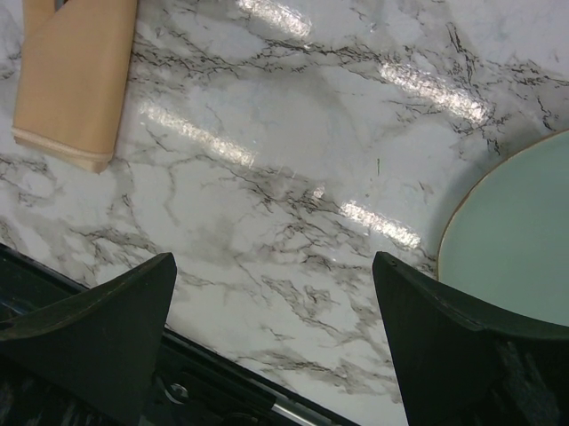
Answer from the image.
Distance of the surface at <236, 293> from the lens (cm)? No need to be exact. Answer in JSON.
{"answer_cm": 34}

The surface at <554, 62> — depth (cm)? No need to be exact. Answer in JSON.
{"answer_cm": 23}

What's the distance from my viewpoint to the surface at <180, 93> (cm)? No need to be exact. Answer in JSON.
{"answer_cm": 28}

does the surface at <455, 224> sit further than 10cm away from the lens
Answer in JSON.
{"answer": true}

